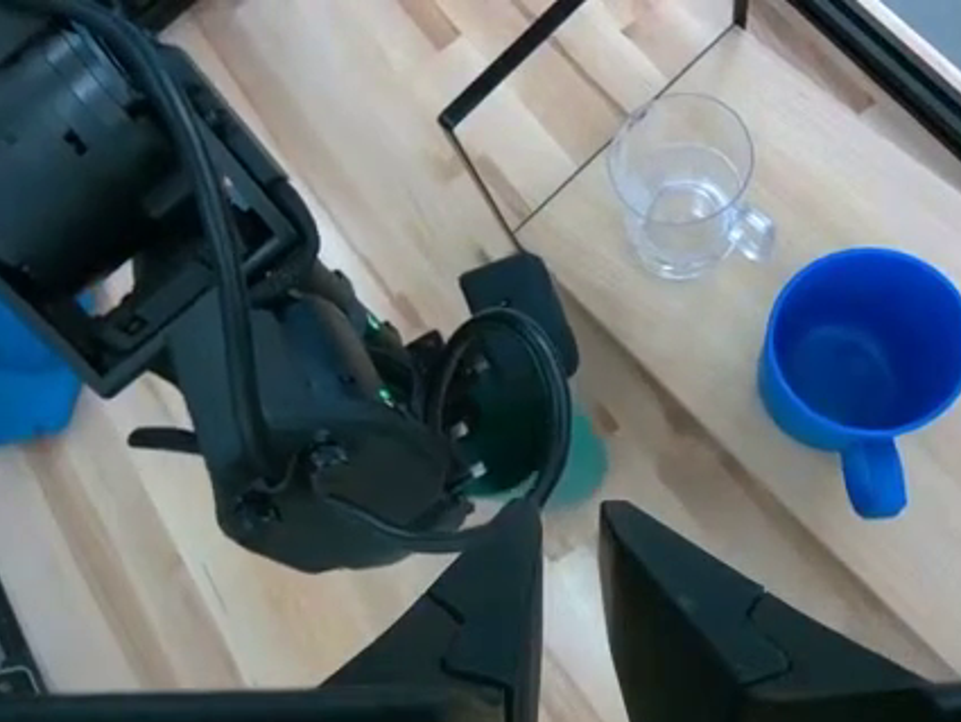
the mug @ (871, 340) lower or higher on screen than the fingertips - higher
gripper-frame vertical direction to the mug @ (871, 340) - down
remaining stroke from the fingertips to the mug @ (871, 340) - 11.5 in
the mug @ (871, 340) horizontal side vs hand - right
